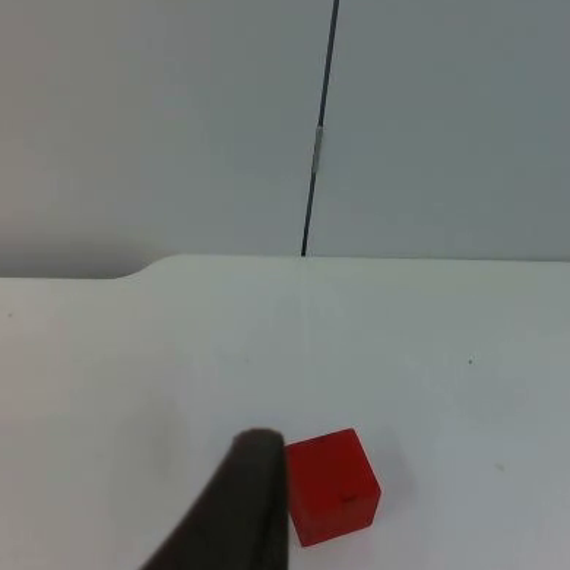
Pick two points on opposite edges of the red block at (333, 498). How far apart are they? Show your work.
Physical size ≈ 6.4 cm
Edge pixels: (314, 438), (345, 533)
Size in the image = √((345 - 314)² + (533 - 438)²) = 100 px
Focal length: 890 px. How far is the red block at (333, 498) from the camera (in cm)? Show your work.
Distance = focal length × physical size / size in the image = 890 × 6.4 / 100 = 57.0 cm
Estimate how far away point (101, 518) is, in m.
0.58
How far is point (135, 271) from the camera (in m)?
0.77
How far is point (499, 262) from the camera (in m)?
0.79
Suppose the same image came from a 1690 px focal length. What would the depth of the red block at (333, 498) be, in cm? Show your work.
Distance = focal length × physical size / size in the image = 1690 × 6.4 / 100 = 108.2 cm
